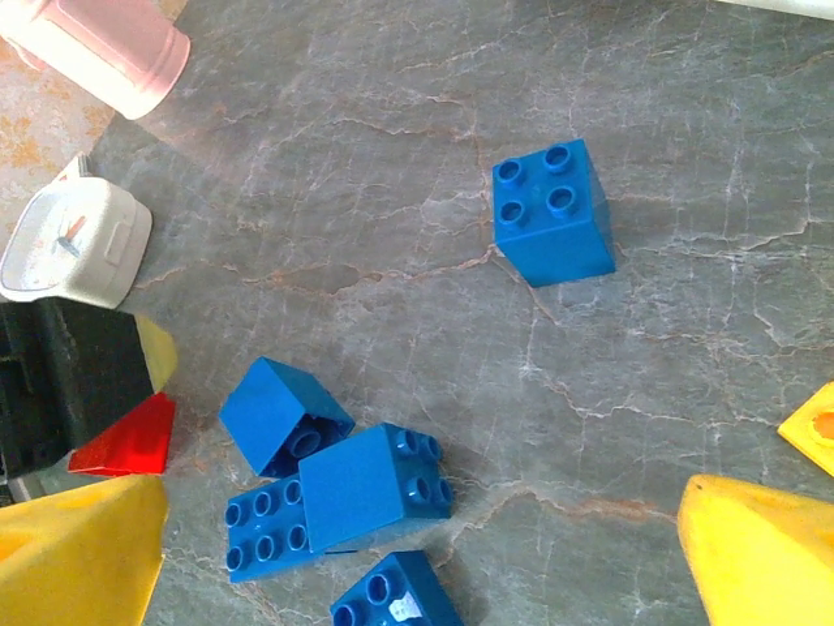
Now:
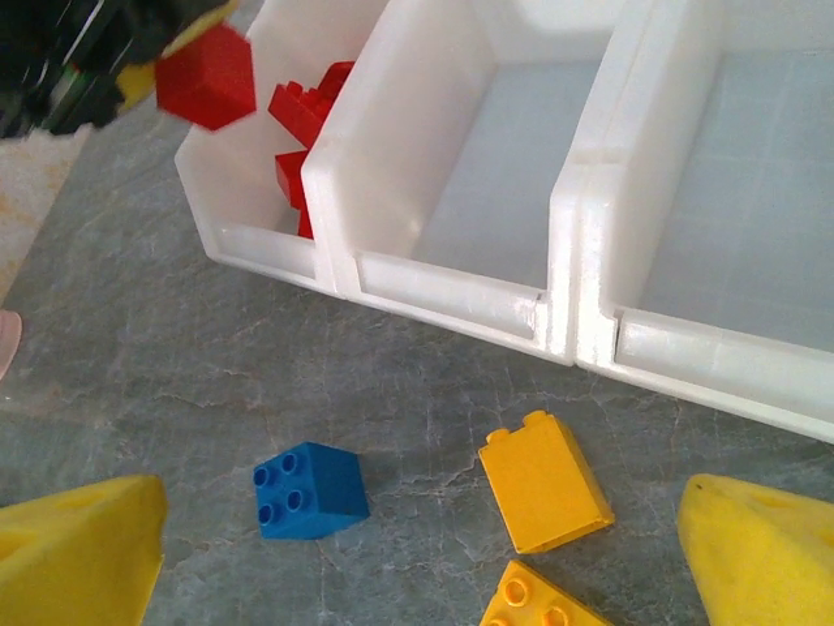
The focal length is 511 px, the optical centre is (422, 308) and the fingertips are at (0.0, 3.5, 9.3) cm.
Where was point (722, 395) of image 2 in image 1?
out of view
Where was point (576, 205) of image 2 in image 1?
out of view
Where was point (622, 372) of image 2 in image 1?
out of view
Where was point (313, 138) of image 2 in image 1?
out of view
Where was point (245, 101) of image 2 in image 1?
out of view
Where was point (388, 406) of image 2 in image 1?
[669, 148]
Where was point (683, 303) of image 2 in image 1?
out of view
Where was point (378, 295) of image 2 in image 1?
out of view
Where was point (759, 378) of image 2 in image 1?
out of view
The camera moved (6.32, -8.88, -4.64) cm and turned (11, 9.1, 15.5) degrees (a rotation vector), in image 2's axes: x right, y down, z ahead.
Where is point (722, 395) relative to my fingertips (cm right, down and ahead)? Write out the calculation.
Match in image 1: out of view, so can't triangulate
Estimated depth ≈ 16.0 cm
Right of the camera = (x - centre x) · depth / focal length = (722 - 422) · 16.0 / 511 = 9.4 cm
Down from the camera = (y - centre y) · depth / focal length = (395 - 308) · 16.0 / 511 = 2.7 cm
From the fingertips = (right, down, depth) - fingertips = (9.4, 2.7, 16.0) - (0.0, 3.5, 9.3) = (9.4, -0.8, 6.7) cm
Would closing now pinch that exact spot? no
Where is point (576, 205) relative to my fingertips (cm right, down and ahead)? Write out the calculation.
Match in image 1: out of view, so can't triangulate
Estimated depth ≈ 15.9 cm
Right of the camera = (x - centre x) · depth / focal length = (576 - 422) · 15.9 / 511 = 4.8 cm
Down from the camera = (y - centre y) · depth / focal length = (205 - 308) · 15.9 / 511 = -3.2 cm
From the fingertips = (right, down, depth) - fingertips = (4.8, -3.2, 15.9) - (0.0, 3.5, 9.3) = (4.8, -6.7, 6.6) cm
Would closing now pinch that exact spot? no
